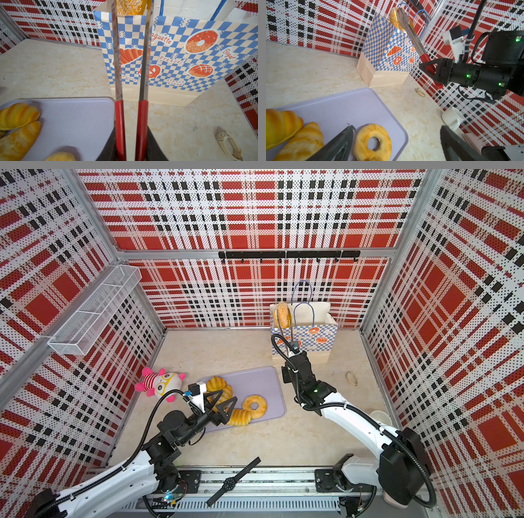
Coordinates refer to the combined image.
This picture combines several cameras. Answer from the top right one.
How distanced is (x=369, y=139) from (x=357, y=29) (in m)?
0.55

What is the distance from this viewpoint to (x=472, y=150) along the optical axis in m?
0.06

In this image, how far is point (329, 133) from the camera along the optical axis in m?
0.23

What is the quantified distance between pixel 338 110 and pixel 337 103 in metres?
0.03

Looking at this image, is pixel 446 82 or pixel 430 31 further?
pixel 430 31

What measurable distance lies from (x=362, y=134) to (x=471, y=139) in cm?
60.1

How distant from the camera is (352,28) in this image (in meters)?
0.53

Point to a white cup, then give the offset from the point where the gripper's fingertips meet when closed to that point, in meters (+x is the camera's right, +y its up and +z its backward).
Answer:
(451,118), offset (0.309, -0.153, -0.416)

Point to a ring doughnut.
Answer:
[361,139]

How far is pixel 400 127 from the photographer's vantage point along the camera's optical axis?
0.35m

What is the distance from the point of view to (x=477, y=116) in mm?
587

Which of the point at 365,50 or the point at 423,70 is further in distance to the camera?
the point at 365,50

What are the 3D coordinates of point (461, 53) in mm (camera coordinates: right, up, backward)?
(177, 66, -248)

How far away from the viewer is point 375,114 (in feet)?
1.12

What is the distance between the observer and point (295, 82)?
0.930 feet

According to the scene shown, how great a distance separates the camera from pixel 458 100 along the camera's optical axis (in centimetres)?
65.6

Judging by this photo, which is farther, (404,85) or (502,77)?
(404,85)

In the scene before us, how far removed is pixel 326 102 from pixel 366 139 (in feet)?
0.55

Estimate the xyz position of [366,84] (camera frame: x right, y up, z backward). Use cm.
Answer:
(-15.1, -2.0, -44.1)
